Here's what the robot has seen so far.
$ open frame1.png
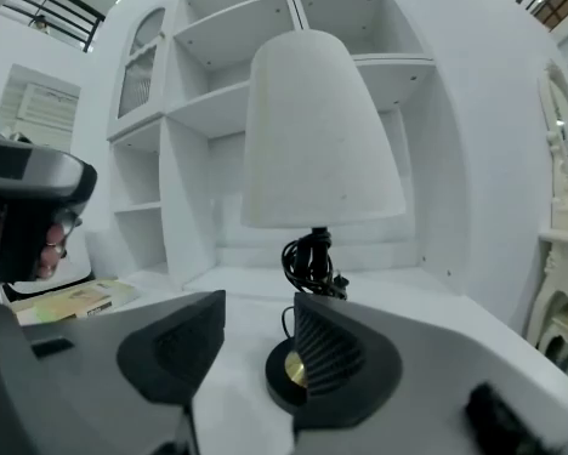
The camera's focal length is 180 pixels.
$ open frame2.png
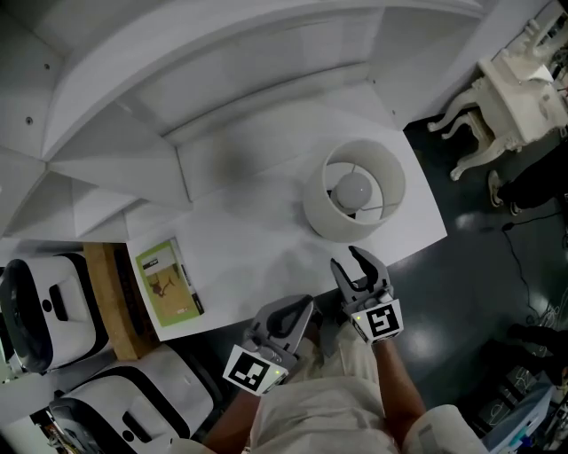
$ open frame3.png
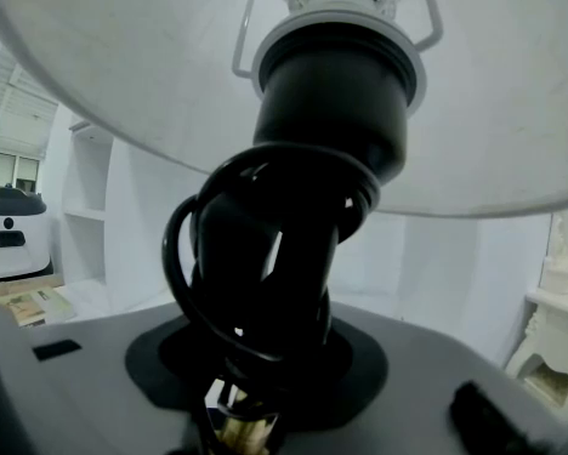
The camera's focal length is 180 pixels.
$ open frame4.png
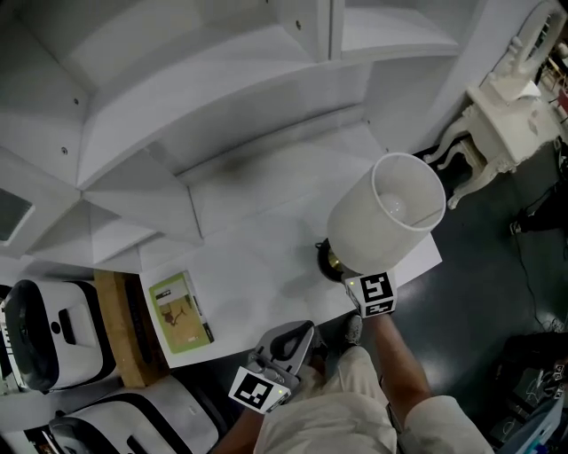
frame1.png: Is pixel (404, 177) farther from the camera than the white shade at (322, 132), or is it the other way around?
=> Pixel (404, 177)
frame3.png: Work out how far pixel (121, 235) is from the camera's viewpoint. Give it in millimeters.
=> 342 millimetres
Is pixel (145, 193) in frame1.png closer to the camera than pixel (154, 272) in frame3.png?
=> No
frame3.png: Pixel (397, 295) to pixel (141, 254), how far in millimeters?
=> 721 millimetres
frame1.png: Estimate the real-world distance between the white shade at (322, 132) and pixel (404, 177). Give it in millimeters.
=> 576 millimetres
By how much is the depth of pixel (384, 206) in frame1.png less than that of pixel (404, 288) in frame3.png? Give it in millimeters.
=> 353 millimetres
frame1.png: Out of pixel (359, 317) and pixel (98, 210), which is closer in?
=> Pixel (359, 317)
